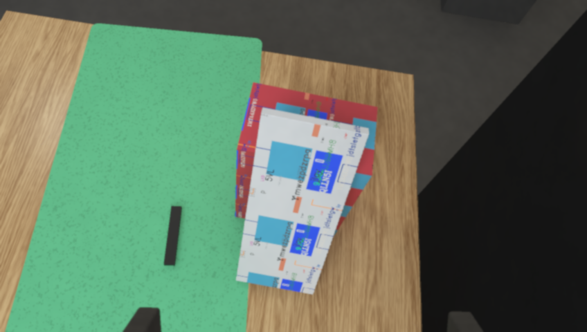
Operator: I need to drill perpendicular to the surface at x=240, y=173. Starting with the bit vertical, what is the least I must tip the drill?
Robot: 90°
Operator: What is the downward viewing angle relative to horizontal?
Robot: 62°
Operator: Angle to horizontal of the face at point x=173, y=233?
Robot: 0°
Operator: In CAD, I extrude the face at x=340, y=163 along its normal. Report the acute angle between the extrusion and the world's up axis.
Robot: 68°
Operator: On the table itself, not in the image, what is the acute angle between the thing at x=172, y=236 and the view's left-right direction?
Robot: 90°
